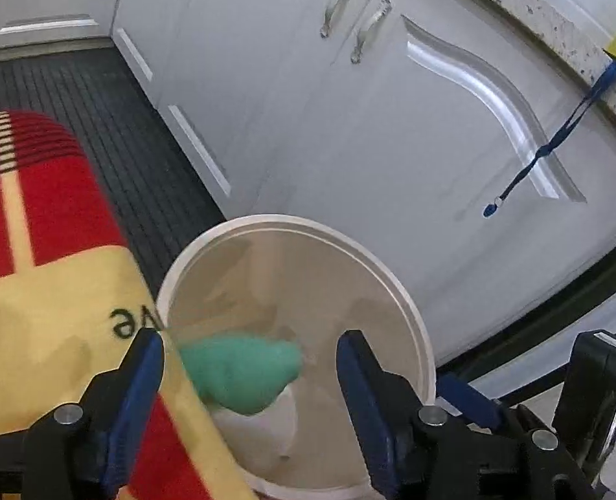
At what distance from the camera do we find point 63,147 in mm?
236

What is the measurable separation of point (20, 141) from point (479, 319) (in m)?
0.55

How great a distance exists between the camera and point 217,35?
28.50 inches

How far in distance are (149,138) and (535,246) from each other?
0.94 metres

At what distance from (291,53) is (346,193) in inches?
9.87

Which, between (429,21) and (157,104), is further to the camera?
(157,104)

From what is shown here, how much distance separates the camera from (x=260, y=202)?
77.8cm

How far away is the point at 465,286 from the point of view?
0.51 meters

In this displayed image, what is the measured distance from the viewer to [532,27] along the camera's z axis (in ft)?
1.06

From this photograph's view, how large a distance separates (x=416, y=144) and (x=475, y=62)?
0.14m

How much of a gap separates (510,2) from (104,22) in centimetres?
125.1

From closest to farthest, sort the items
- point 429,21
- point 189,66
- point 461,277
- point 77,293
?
point 77,293
point 429,21
point 461,277
point 189,66

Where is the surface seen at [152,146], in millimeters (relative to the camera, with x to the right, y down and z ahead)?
(-404, -275, 968)

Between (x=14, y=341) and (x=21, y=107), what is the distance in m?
1.03

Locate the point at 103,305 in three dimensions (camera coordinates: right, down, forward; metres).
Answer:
(-0.108, 0.030, 0.191)

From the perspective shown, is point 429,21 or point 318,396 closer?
point 429,21

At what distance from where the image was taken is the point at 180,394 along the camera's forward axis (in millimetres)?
189

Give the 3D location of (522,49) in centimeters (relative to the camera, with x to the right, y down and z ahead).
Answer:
(25.0, -21.9, 36.1)

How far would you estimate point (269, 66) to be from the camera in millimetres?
652

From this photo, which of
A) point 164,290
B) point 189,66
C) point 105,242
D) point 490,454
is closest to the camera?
point 490,454

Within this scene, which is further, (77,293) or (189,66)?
(189,66)

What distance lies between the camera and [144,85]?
39.26 inches

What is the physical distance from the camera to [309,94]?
0.61 m
